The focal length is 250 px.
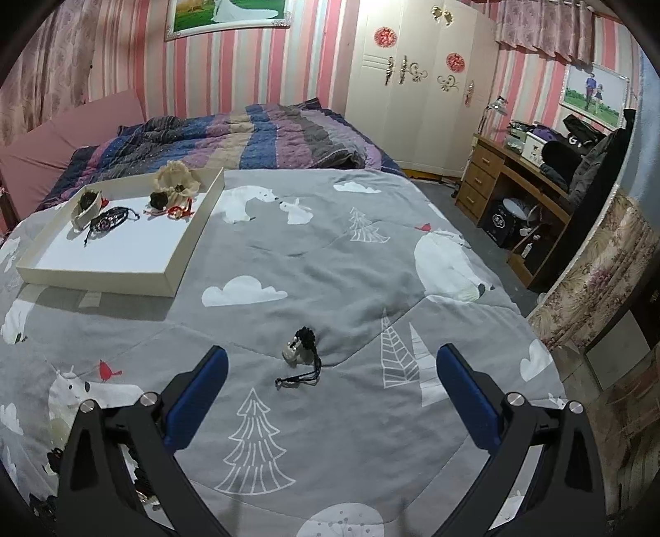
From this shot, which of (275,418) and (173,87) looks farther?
(173,87)

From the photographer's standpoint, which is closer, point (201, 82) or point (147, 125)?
point (147, 125)

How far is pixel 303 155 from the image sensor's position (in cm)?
104.8

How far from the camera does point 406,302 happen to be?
0.815ft

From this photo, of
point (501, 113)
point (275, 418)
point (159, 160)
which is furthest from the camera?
point (501, 113)

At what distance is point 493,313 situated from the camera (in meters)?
0.24

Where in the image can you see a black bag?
[580, 134]

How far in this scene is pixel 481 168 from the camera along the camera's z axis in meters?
1.81

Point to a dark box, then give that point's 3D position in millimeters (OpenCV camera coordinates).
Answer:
[500,223], at (1420, -402, 1746)

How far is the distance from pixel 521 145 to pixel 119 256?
8.636 ft

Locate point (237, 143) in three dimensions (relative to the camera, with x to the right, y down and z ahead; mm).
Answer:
(-501, -695, 1186)

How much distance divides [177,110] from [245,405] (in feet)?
10.24

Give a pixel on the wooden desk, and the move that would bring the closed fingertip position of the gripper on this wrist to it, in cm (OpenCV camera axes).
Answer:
(495, 165), offset (135.2, -91.1, 150.5)

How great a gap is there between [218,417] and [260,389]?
0.04 meters

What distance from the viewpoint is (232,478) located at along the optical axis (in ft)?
0.38

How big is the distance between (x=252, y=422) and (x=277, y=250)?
0.18m

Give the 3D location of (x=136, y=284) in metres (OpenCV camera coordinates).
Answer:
(-0.190, 0.013, 0.195)

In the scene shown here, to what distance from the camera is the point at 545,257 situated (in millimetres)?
1305

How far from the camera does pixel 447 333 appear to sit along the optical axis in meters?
0.23

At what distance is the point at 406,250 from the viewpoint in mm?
306
